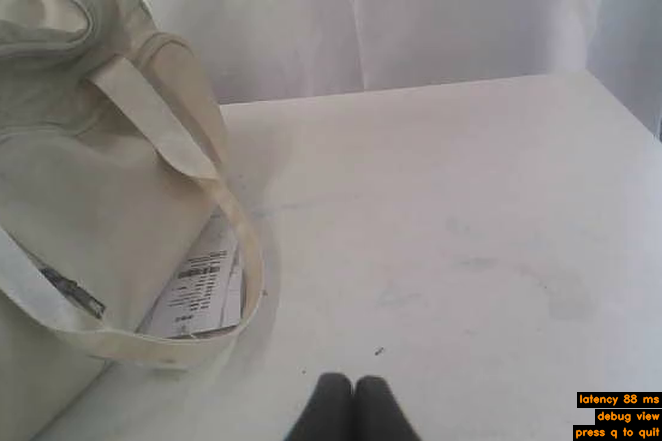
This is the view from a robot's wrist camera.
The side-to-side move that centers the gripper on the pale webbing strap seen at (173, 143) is 0.113 metres to the left.
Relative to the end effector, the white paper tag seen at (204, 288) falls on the left.
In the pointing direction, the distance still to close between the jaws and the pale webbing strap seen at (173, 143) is 0.288 metres.
